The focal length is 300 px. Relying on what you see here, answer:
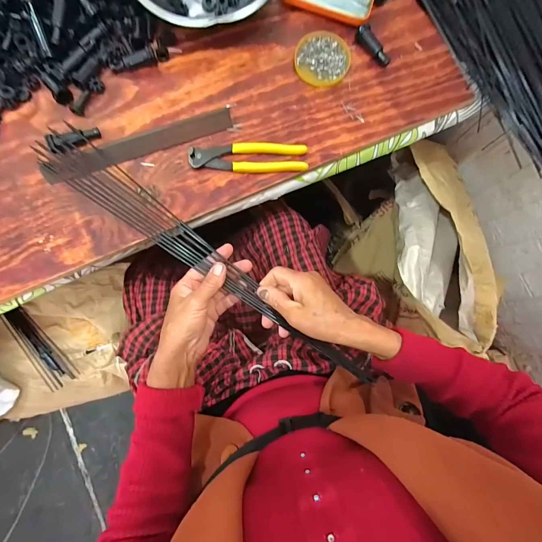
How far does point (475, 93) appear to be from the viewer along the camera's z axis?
492 millimetres

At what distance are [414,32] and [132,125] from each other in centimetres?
46.8

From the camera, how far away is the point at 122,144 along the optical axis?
0.41 m

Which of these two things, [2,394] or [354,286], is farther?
[2,394]

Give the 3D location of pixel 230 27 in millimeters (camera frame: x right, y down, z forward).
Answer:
(-62, -371, 460)

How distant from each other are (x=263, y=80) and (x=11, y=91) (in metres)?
0.35

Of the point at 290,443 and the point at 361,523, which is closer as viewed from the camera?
the point at 361,523

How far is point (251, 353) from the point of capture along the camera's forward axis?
54.4cm

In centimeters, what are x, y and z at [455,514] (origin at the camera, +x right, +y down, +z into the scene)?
(9.9, 13.1, 16.2)

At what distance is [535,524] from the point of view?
14.9 cm

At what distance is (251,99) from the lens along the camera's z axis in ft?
1.47

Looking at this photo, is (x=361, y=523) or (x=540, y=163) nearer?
(x=361, y=523)

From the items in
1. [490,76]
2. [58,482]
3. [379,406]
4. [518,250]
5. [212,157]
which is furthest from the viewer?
[58,482]

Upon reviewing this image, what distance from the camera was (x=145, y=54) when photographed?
17.30 inches

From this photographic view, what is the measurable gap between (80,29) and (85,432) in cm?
122.8

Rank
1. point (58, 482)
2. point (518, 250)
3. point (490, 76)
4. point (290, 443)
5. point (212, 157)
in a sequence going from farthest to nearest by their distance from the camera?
1. point (58, 482)
2. point (518, 250)
3. point (490, 76)
4. point (212, 157)
5. point (290, 443)

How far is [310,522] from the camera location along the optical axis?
0.20 m

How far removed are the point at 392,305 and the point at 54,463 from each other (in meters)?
1.33

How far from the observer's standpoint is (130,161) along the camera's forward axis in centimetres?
42.4

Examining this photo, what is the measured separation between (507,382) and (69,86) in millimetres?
667

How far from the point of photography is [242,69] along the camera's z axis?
0.46 m

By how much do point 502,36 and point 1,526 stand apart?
1942 mm

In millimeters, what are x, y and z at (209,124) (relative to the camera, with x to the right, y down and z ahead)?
(-88, -211, 434)
